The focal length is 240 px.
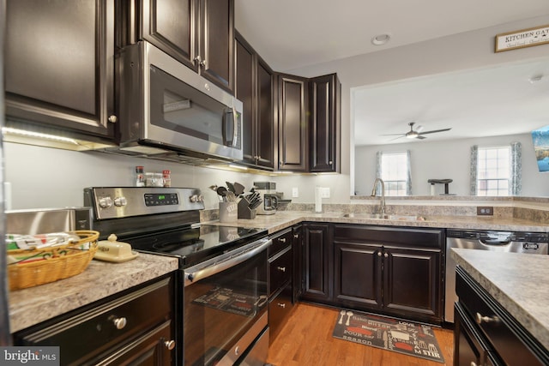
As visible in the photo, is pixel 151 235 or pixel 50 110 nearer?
pixel 50 110

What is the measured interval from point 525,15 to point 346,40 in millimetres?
1473

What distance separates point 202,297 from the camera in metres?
0.97

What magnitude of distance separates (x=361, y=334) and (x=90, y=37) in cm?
241

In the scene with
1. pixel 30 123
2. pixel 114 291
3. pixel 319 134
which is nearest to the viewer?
pixel 114 291

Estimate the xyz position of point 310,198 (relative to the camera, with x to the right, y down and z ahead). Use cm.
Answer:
(44, 18, 284)

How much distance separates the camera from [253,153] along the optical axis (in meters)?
2.05

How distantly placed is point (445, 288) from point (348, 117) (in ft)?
6.05

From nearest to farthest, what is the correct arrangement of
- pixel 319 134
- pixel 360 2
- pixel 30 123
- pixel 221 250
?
pixel 30 123, pixel 221 250, pixel 360 2, pixel 319 134

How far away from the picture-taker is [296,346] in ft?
5.63

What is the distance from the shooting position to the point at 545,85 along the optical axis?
339 cm

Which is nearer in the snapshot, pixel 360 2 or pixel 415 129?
pixel 360 2

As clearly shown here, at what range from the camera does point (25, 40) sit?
0.73m

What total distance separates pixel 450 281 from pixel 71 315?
7.68 feet

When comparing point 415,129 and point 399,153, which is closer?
point 415,129

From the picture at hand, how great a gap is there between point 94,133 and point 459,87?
4.47 meters

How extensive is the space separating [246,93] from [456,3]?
1.83 metres

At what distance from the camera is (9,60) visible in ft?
2.27

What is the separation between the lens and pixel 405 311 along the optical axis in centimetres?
199

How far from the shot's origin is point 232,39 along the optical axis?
1630 millimetres

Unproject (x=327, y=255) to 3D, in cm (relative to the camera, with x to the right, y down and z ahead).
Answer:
(50, 69, 223)

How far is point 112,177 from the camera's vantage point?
1.27 metres

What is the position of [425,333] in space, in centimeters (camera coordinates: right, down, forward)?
(117, 118, 185)
